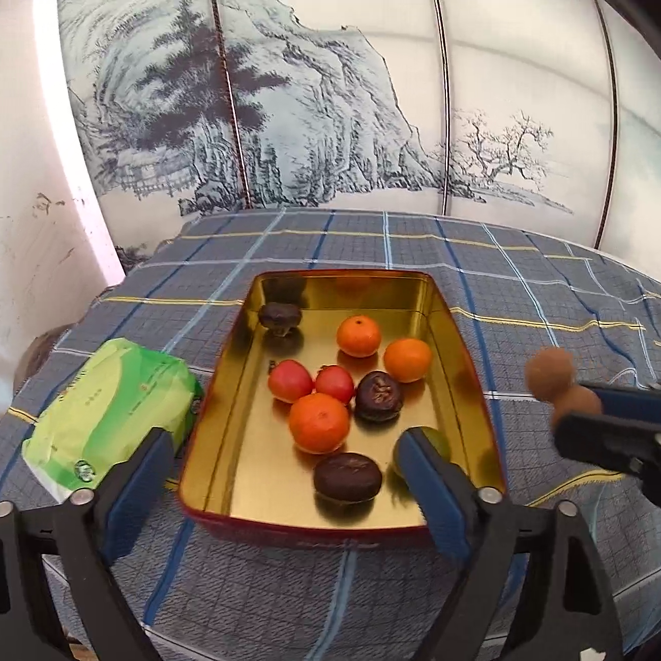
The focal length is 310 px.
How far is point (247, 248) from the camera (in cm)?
48.1
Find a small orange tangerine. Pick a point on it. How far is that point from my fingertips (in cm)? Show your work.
Where the fingertips would meet: at (285, 427), depth ≈ 13.1 cm
Small orange tangerine: at (408, 359), depth ≈ 22.9 cm
Ahead = object depth − fingertip depth = 22.9 − 13.1 = 9.8 cm
Right of the fingertips ≈ 9.5 cm
Down from the fingertips ≈ -2.4 cm
Distance = √(ahead² + right² + down²) = √(9.8² + 9.5² + (-2.4)²) = 13.9 cm
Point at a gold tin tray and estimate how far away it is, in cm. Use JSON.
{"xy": [246, 478], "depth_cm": 20.0}
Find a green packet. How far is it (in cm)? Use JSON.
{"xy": [128, 389], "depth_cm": 19.7}
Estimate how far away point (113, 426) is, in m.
0.174
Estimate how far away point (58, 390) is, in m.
0.279
